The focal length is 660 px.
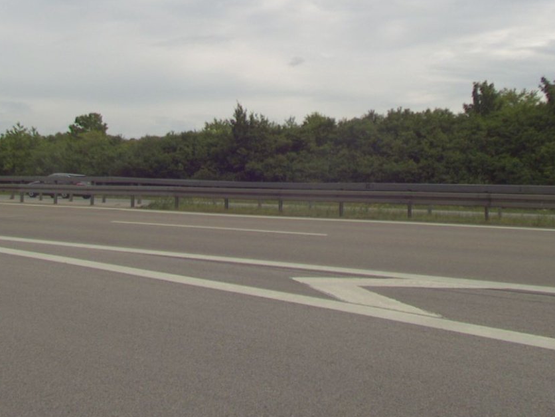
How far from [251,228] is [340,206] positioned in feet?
20.5

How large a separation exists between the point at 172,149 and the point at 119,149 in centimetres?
746

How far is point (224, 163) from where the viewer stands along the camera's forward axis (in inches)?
1774

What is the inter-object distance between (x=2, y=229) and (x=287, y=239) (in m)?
7.09

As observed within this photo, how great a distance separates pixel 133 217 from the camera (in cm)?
1917

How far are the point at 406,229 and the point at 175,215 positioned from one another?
25.6 ft

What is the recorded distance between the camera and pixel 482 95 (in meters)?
39.5

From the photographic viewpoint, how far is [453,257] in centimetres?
1036

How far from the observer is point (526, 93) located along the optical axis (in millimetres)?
57881

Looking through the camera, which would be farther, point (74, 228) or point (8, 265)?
point (74, 228)

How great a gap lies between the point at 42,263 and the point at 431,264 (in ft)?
18.5

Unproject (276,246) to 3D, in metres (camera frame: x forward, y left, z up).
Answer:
(11.84, 0.02, -0.64)

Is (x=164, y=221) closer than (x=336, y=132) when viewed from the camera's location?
Yes

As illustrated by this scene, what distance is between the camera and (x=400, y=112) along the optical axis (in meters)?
42.8

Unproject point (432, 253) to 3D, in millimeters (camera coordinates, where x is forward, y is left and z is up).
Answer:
(10636, -2423, -673)

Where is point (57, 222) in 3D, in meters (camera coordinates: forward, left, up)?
(17.22, 5.78, -0.36)

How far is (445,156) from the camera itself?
36783 mm

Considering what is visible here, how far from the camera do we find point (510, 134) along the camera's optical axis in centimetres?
3638

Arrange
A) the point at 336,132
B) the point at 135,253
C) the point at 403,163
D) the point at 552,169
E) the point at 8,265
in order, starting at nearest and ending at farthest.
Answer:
the point at 8,265 < the point at 135,253 < the point at 552,169 < the point at 403,163 < the point at 336,132

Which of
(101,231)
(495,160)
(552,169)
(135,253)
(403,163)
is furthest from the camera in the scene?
(403,163)

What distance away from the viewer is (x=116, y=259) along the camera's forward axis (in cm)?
1014

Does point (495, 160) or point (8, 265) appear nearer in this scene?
point (8, 265)

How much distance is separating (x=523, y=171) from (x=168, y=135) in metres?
26.9
